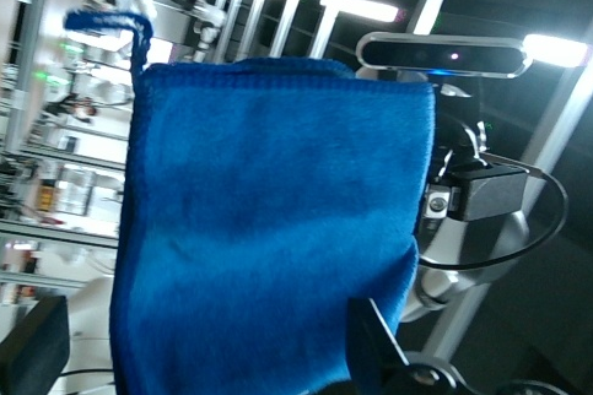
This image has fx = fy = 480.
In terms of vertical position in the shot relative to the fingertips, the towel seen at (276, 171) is further up.
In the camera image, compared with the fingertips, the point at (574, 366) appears lower.
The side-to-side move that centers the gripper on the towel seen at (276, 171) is 0.02m right.
